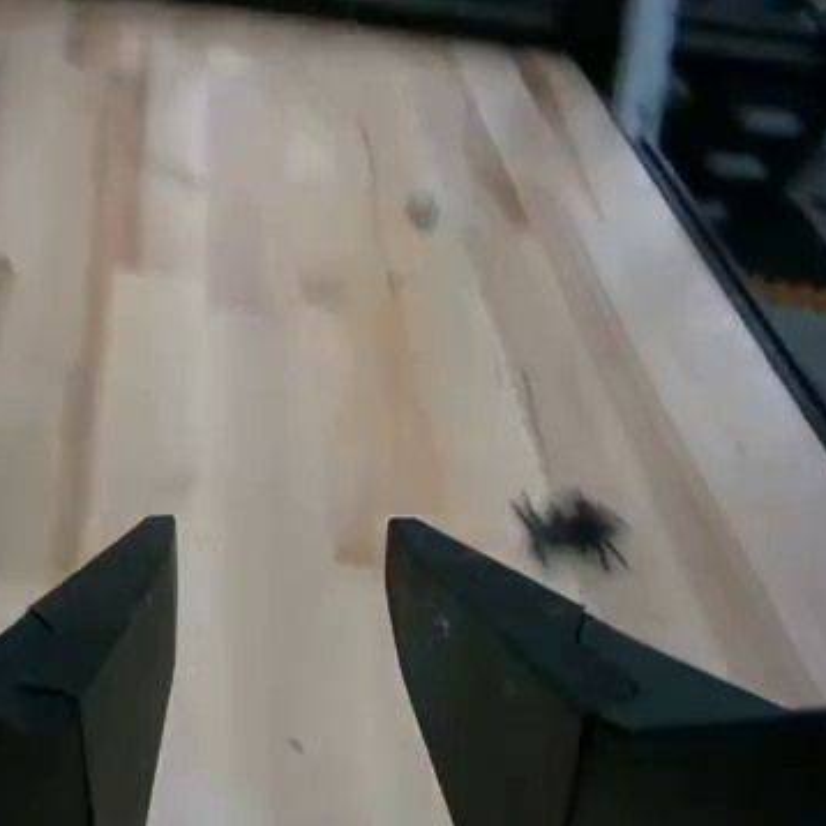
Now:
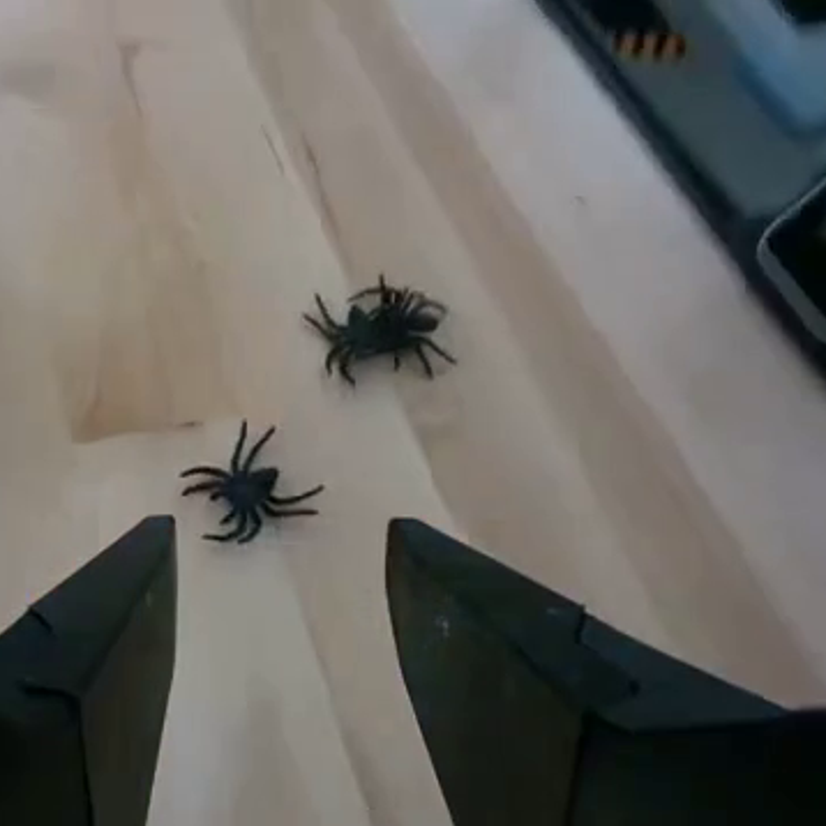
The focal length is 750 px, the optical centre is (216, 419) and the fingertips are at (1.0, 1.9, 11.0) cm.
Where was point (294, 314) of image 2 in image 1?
[503, 500]
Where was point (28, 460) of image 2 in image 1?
[301, 571]
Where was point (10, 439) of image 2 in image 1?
[292, 550]
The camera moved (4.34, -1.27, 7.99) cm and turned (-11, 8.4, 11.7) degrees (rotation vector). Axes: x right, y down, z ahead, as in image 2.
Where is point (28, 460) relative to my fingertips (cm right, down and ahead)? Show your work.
Same point in image 1: (301, 571)
Lens distortion: small
With the camera's turn undone = (301, 571) rotated by (11, -8.4, -11.7) degrees = (204, 416)
Parallax in x = 204 − 28 = 176 px
Pixels from centre = 204 − 216 = -12 px
Depth = (focal length × move right − pixels from centre × move ahead) ÷ parallax = (750 × 4.34 − (-12) × 7.99) ÷ 176 = (3255 − (-95.88)) ÷ 176 = 3350.88 ÷ 176 = 19.0 cm
Right of the camera = (x − centre x) × depth ÷ focal length = (28 − 216) × 19.0 ÷ 750 = -4.8 cm
Down from the camera = (y − centre y) × depth ÷ focal length = (460 − 419) × 19.0 ÷ 750 = 1.0 cm
From the fingertips = (right, down, depth) − fingertips = (-4.8, 1.0, 19.0) − (1.0, 1.9, 11.0) = (-5.8, -0.9, 8.0) cm
Would closing now pinch that exact spot? no
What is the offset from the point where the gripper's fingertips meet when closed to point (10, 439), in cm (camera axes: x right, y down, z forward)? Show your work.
Same point in image 1: (292, 550)
Lens distortion: small
With the camera's turn undone = (292, 550) rotated by (11, -8.4, -11.7) degrees = (192, 399)
Parallax in x = 192 − 10 = 182 px
Pixels from centre = 192 − 216 = -24 px
Depth = (focal length × move right − pixels from centre × move ahead) ÷ parallax = (750 × 4.34 − (-24) × 7.99) ÷ 182 = (3255 − (-191.76)) ÷ 182 = 3446.76 ÷ 182 = 18.9 cm
Right of the camera = (x − centre x) × depth ÷ focal length = (10 − 216) × 18.9 ÷ 750 = -5.2 cm
Down from the camera = (y − centre y) × depth ÷ focal length = (439 − 419) × 18.9 ÷ 750 = 0.5 cm
From the fingertips = (right, down, depth) − fingertips = (-5.2, 0.5, 18.9) − (1.0, 1.9, 11.0) = (-6.2, -1.4, 7.9) cm
Would closing now pinch that exact spot? no
